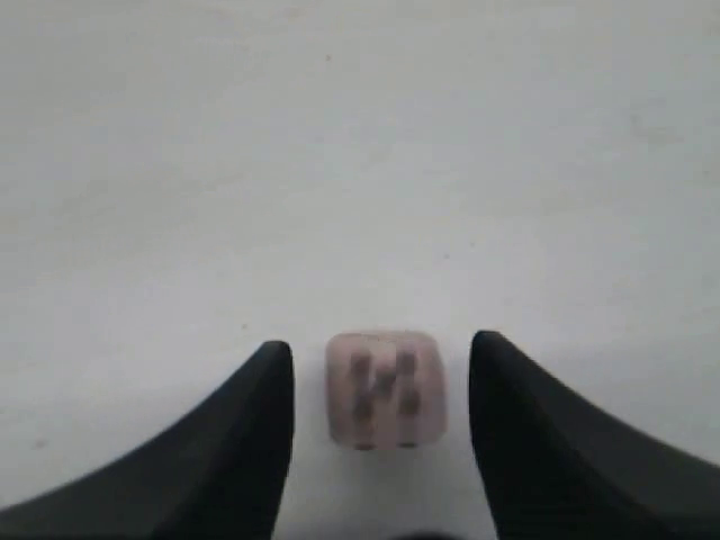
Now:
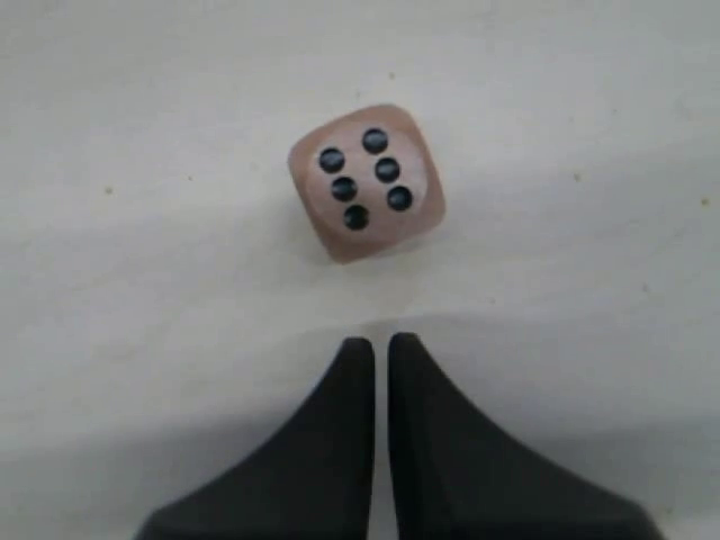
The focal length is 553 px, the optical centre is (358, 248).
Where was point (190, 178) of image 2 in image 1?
[308, 321]
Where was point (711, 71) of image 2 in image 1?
[719, 255]
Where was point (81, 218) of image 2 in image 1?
[217, 351]
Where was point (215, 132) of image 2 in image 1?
[331, 285]
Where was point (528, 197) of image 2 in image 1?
[585, 348]
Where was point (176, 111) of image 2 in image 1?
[301, 268]
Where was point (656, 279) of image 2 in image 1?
[699, 423]
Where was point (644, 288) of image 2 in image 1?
[690, 431]
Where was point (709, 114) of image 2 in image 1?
out of view
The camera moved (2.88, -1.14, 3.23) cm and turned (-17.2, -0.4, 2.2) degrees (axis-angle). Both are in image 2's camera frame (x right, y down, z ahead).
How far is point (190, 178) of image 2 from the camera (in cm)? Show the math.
Match in image 1: (308, 321)
Lens distortion: small
With the camera's turn undone = (308, 321) rotated by (17.2, 0.4, -2.2) degrees = (311, 156)
Parallax in x = 311 - 190 = 121 px
Pixels from centre = 311 - 358 = -47 px
Depth = (focal length * move right - pixels from centre * move ahead) / parallax = (553 * 2.88 - (-47) * 3.23) / 121 = (1592.64 - (-151.81)) / 121 = 1744.45 / 121 = 14.4 cm
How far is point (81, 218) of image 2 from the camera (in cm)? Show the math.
Match in image 1: (217, 351)
Lens distortion: small
With the camera's turn undone = (217, 351) rotated by (17.2, 0.4, -2.2) degrees = (224, 189)
Parallax in x = 224 - 81 = 143 px
Pixels from centre = 224 - 358 = -134 px
Depth = (focal length * move right - pixels from centre * move ahead) / parallax = (553 * 2.88 - (-134) * 3.23) / 143 = (1592.64 - (-432.82)) / 143 = 2025.46 / 143 = 14.2 cm
